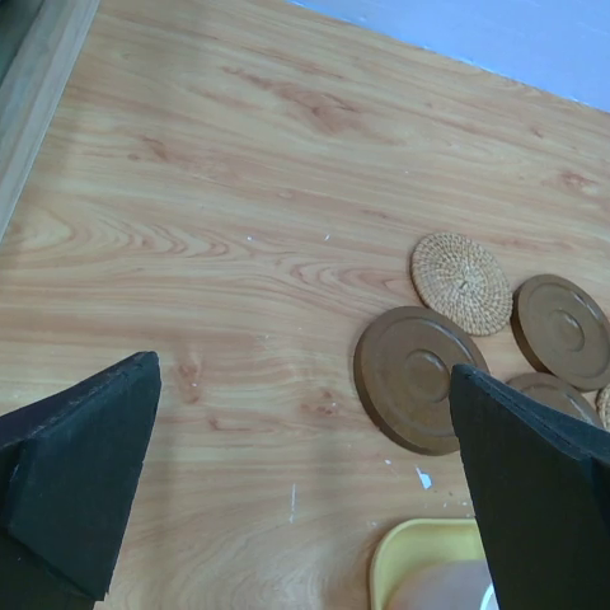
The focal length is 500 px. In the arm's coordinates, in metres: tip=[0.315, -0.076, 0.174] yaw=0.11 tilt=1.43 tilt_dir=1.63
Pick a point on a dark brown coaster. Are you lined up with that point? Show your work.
Dark brown coaster: pixel (549, 390)
Where the gripper would land, going straight down: (207, 480)
Offset right in the image ≈ 0.259 m
Offset up in the image ≈ 0.091 m
Image right, in the arm's axes = (cos(yaw), sin(yaw)) = (cos(0.11), sin(0.11)) = (0.994, 0.110)
Image up, in the arm's axes = (-sin(yaw), cos(yaw)) = (-0.110, 0.994)
Move = offset right × image right + offset up × image up = 0.259 × (0.994, 0.110) + 0.091 × (-0.110, 0.994) = (0.247, 0.119) m
New position = tip + move = (0.315, -0.076) + (0.247, 0.119) = (0.562, 0.043) m
Distance to move = √(0.247² + 0.119²) = 0.274 m
Lined up (within 0.02 m)? 0.274 ≥ 0.02, so no
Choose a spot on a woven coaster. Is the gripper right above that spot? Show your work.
Woven coaster: pixel (459, 280)
Where the gripper would land, going straight down: (207, 480)
Offset right in the image ≈ 0.187 m
Offset up in the image ≈ 0.177 m
Image right, in the arm's axes = (cos(yaw), sin(yaw)) = (cos(0.11), sin(0.11)) = (0.994, 0.110)
Image up, in the arm's axes = (-sin(yaw), cos(yaw)) = (-0.110, 0.994)
Move = offset right × image right + offset up × image up = 0.187 × (0.994, 0.110) + 0.177 × (-0.110, 0.994) = (0.166, 0.197) m
New position = tip + move = (0.315, -0.076) + (0.166, 0.197) = (0.481, 0.121) m
Distance to move = √(0.166² + 0.197²) = 0.258 m
Lined up (within 0.02 m)? 0.258 ≥ 0.02, so no
